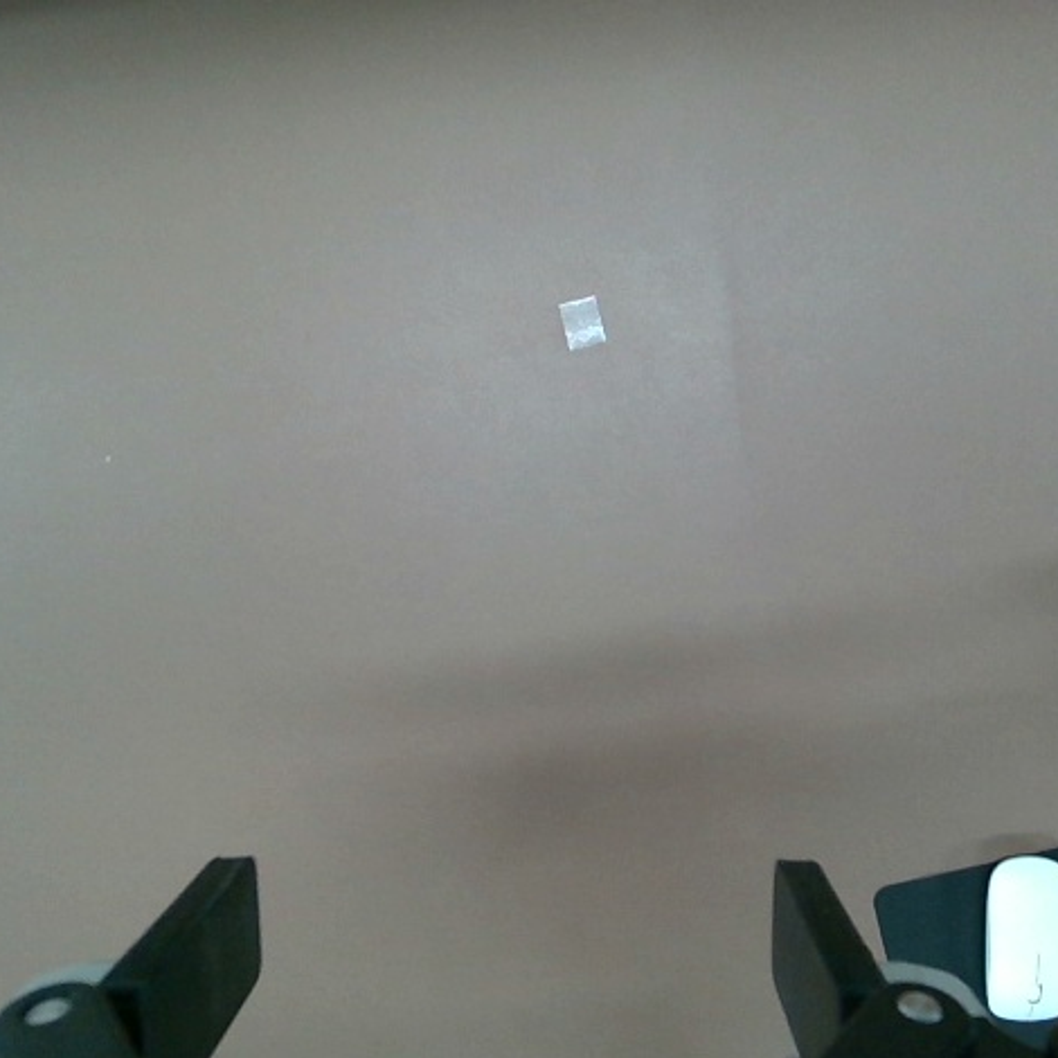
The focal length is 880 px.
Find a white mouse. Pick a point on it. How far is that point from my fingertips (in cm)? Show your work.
Where the fingertips would meet: at (517, 880), depth ≈ 16.4 cm
White mouse: at (1036, 937), depth ≈ 55.2 cm
Forward = object depth - fingertip depth = 55.2 - 16.4 = 38.8 cm
Right of the fingertips ≈ 30.7 cm
Down from the fingertips ≈ 18.5 cm
Straight-line distance = sqrt(forward^2 + right^2 + down^2) = sqrt(38.8^2 + 30.7^2 + 18.5^2) = 52.8 cm
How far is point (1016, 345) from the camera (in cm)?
53.8
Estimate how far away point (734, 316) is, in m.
0.55
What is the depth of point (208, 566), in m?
0.58
